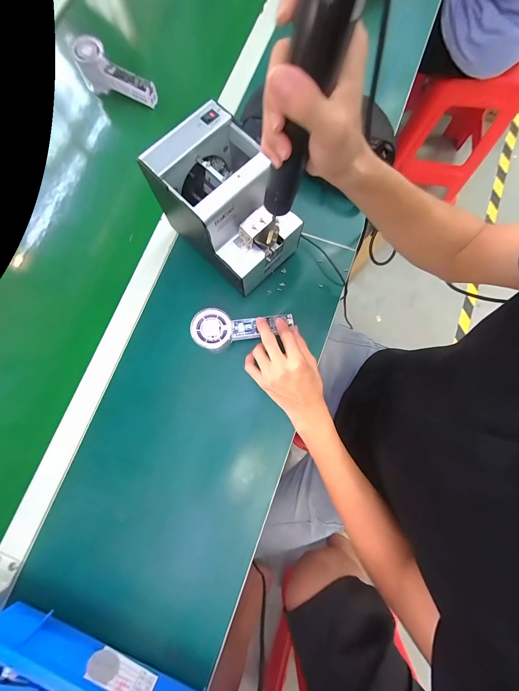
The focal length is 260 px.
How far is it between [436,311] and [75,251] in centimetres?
137.3

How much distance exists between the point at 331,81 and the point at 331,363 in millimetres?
455

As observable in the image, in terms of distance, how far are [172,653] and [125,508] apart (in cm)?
22.7

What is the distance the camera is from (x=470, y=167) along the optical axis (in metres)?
1.101

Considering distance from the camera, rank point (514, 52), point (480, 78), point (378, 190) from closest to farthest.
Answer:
point (378, 190)
point (514, 52)
point (480, 78)

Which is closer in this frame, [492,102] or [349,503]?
[349,503]

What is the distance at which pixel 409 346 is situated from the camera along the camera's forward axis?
1.345 m

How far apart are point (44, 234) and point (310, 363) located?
0.533 metres

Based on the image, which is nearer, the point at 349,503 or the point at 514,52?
the point at 349,503

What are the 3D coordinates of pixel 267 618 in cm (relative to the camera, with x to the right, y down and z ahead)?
(3.2, 107.3, 103.4)

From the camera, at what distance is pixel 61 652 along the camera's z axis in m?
0.318

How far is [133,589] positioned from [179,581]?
0.244 ft

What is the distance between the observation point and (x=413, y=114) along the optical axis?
41.90 inches

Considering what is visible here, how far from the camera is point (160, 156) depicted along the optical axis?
0.316 meters

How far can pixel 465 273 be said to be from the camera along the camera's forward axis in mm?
362

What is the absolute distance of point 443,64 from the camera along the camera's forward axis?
2.877 feet

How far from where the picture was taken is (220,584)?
46.5cm

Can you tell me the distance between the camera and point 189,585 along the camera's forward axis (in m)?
0.454

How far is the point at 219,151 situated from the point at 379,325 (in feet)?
3.999

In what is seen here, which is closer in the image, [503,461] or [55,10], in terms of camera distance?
[503,461]

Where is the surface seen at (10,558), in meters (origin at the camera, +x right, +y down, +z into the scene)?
(-0.355, 0.305, 0.376)

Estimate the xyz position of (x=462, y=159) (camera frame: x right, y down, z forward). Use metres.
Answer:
(1.055, -0.970, 1.373)

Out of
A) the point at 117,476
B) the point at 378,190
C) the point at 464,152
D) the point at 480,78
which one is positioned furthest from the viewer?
the point at 464,152
